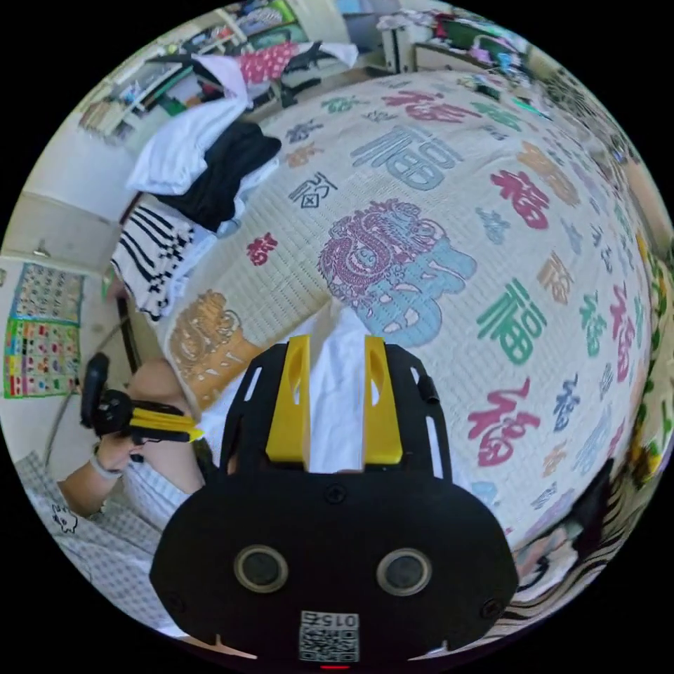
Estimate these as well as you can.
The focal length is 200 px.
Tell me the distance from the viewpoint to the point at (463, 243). Approx. 20.7 centimeters
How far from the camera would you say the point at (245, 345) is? Approx. 26.1 centimeters
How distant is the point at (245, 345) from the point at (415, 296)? Approx. 23.3 centimeters
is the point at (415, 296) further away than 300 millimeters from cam No
